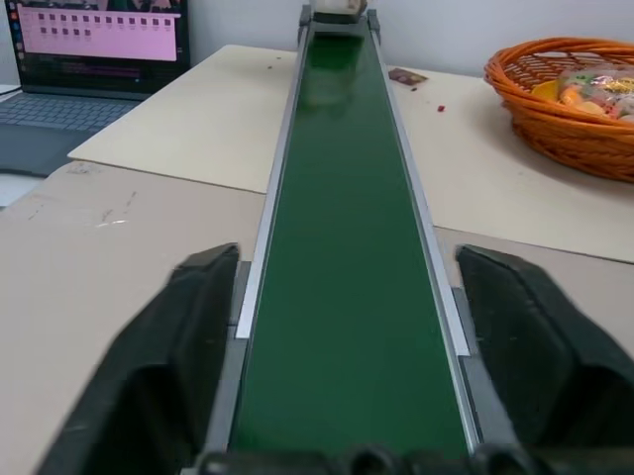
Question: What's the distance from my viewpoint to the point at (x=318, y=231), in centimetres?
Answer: 19.1 centimetres

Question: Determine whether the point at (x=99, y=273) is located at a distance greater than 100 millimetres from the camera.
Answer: yes

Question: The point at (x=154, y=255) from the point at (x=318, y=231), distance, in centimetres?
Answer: 14.0 centimetres

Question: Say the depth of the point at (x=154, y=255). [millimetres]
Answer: 270 millimetres

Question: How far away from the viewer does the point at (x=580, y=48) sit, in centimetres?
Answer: 47.7 centimetres

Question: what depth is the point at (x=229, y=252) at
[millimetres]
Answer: 96 millimetres

